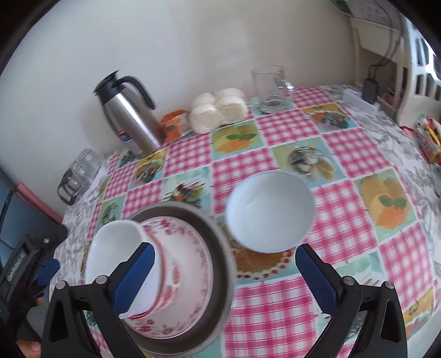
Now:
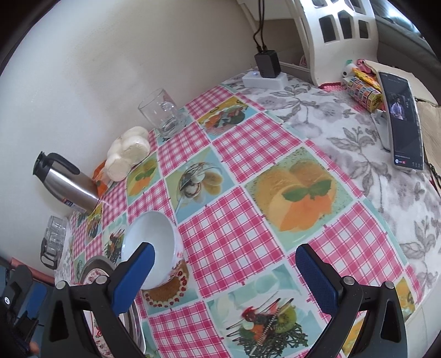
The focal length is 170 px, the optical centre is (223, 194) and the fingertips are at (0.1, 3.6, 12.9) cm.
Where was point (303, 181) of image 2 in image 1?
[391, 194]
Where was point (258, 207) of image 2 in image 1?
[363, 202]
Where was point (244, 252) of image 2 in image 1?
[351, 234]
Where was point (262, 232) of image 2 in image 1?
[365, 222]
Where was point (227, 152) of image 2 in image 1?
[336, 148]
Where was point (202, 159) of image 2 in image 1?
[313, 145]
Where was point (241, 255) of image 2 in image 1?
[349, 236]
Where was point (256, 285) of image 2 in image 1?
[356, 265]
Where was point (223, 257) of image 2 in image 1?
[334, 235]
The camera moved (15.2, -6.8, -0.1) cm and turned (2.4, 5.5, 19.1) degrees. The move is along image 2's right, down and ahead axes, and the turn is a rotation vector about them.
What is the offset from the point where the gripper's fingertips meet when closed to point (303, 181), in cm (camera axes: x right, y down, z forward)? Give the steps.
In image 1: (391, 194)
Lens distortion: too large to triangulate
Estimated depth: about 21.6 cm
Right of the camera: about 11.1 cm
Down from the camera: about -1.8 cm
Offset = (right, down, depth) - fingertips = (11.1, -1.8, 21.6) - (0.1, 3.6, 12.9) = (11.0, -5.4, 8.7) cm
Would the fingertips close on that exact spot? no
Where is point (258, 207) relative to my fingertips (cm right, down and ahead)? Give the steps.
In image 1: (363, 202)
Lens distortion: too large to triangulate
Estimated depth: about 22.7 cm
Right of the camera = (x - centre x) * depth / focal length = (258 - 223) * 22.7 / 170 = 4.7 cm
Down from the camera = (y - centre y) * depth / focal length = (207 - 194) * 22.7 / 170 = 1.7 cm
Offset = (right, down, depth) - fingertips = (4.7, 1.7, 22.7) - (0.1, 3.6, 12.9) = (4.6, -1.9, 9.8) cm
Would the fingertips close on that exact spot? no
